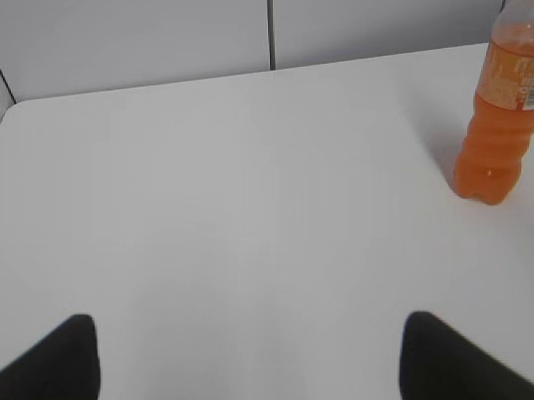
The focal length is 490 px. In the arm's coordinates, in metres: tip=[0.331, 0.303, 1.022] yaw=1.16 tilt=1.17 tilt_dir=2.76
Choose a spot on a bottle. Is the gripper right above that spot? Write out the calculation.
Bottle: pixel (518, 80)
Spot straight below the gripper: below the image
Gap right in the image ≈ 0.220 m
Gap up in the image ≈ 0.305 m
Image right, in the arm's axes = (cos(yaw), sin(yaw)) = (cos(1.16), sin(1.16)) = (0.399, 0.917)
Image up, in the arm's axes = (-sin(yaw), cos(yaw)) = (-0.917, 0.399)
Move = gap right · image right + gap up · image up = 0.220 · (0.399, 0.917) + 0.305 · (-0.917, 0.399) = (-0.192, 0.323) m
New position = tip + move = (0.331, 0.303) + (-0.192, 0.323) = (0.139, 0.626) m
Length of the move = √((-0.192)² + 0.323²) = 0.376 m
Lined up (within 0.02 m)? 0.376 ≥ 0.02, so no
